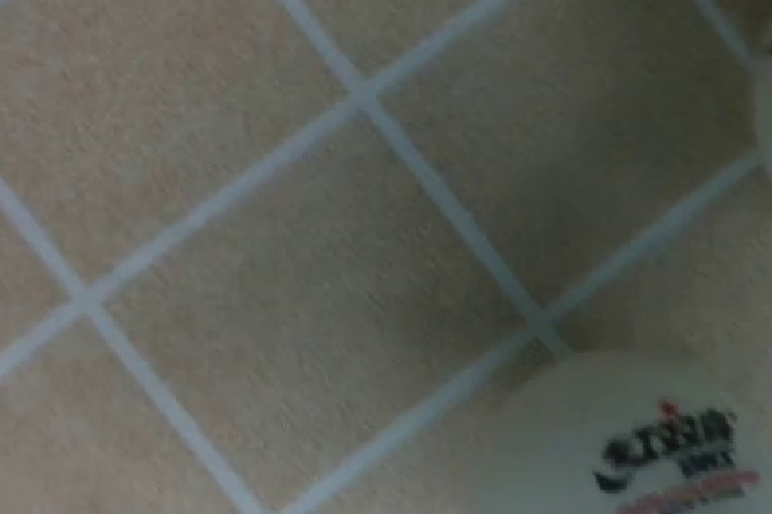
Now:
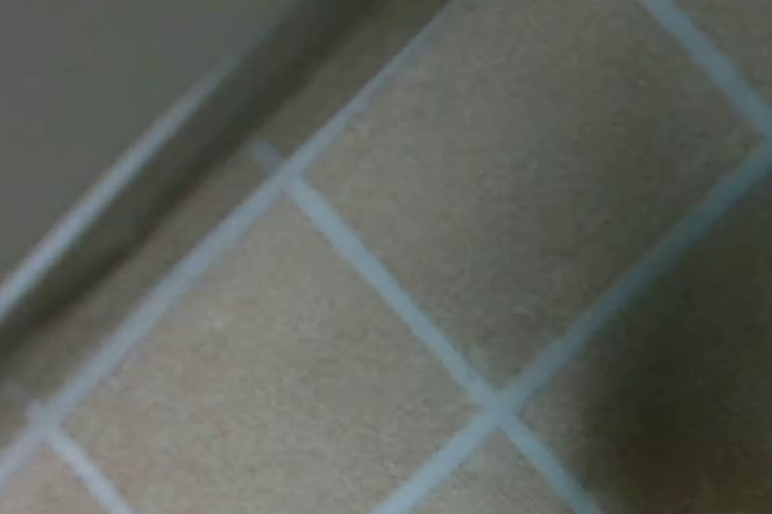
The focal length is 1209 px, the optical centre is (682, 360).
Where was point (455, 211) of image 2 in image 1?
out of view
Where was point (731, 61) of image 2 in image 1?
out of view
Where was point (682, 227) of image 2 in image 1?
out of view
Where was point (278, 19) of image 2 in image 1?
out of view
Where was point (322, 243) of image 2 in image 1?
out of view
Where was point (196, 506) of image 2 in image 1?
out of view
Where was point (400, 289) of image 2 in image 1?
out of view
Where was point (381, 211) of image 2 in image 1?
out of view
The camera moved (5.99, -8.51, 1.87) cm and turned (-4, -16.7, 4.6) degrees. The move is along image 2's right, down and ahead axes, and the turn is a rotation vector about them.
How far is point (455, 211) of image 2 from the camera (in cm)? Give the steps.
Match in image 1: out of view, so can't triangulate
Estimated depth: about 14.5 cm
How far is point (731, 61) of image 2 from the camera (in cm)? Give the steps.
Match in image 1: out of view, so can't triangulate
Estimated depth: about 13.8 cm
